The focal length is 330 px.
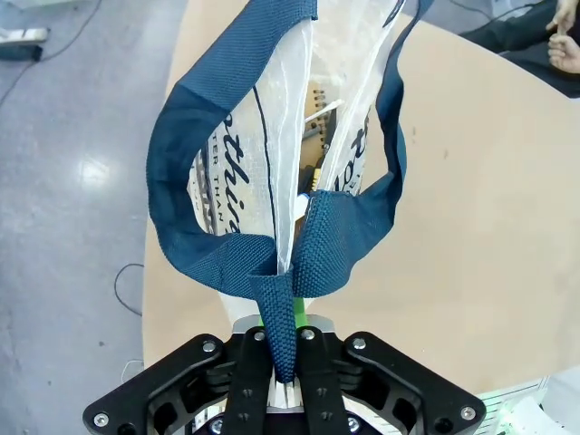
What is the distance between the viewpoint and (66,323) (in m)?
1.30

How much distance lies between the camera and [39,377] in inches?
51.12

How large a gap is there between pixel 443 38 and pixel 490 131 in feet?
0.53

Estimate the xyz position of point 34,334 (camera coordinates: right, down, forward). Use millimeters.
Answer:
(-1380, 538, 1271)

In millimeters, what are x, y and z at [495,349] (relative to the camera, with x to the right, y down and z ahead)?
(362, 212, 495)

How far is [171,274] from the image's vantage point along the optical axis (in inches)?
14.82

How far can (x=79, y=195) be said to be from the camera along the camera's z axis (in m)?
1.24

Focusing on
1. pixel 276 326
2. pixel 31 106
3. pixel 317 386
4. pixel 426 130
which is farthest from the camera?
pixel 31 106

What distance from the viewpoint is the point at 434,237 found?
43.7 centimetres

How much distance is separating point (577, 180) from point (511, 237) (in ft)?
0.80

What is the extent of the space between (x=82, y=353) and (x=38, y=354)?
321mm

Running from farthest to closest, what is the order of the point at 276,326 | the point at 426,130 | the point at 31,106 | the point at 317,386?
the point at 31,106 → the point at 426,130 → the point at 276,326 → the point at 317,386

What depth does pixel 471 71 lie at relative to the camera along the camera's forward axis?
0.41 meters

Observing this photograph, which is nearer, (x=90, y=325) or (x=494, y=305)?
(x=494, y=305)

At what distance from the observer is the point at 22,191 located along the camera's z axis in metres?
1.18

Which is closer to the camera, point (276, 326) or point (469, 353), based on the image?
point (276, 326)

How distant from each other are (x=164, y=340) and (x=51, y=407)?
1813mm

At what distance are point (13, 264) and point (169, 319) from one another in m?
1.52

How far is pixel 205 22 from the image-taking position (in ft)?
1.10

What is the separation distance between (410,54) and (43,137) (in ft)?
5.16

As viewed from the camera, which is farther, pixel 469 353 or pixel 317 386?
pixel 469 353

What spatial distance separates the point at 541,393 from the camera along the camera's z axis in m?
0.77

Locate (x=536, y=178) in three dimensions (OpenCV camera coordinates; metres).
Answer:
(0.420, -0.096, 0.461)
